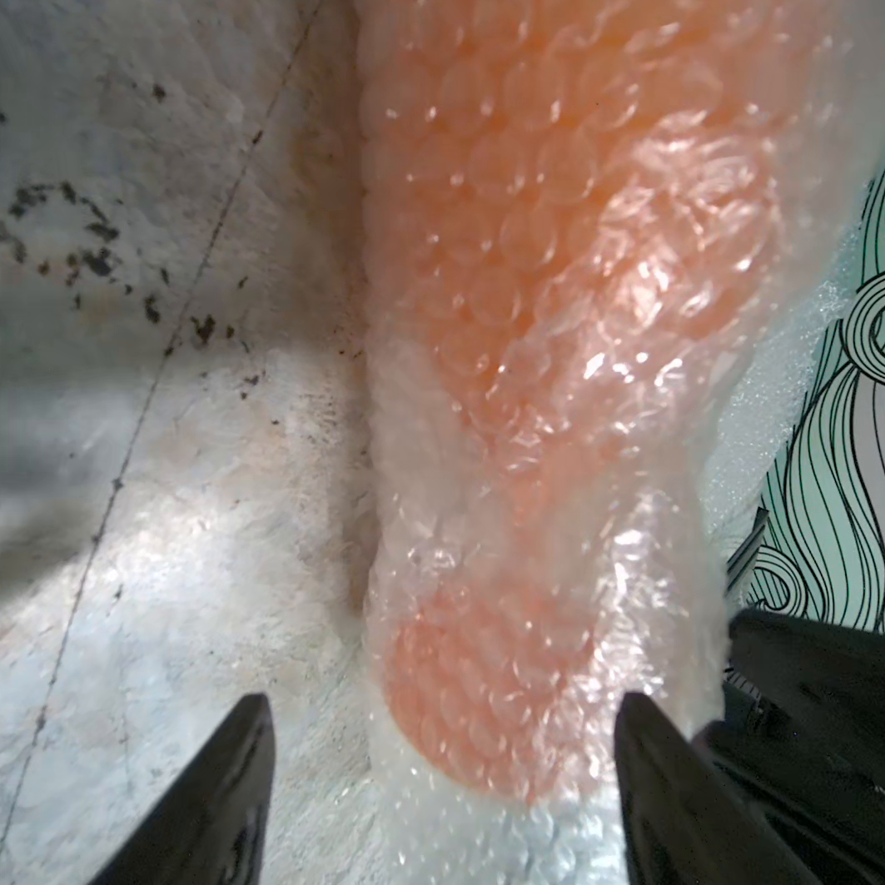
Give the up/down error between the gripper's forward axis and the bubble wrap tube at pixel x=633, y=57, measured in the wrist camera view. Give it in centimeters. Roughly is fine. up by 9
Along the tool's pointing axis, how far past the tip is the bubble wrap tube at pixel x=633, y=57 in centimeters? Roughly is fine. 3
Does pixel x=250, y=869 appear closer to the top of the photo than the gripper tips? no
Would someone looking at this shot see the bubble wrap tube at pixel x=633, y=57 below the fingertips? no
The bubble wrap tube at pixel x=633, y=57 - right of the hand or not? yes
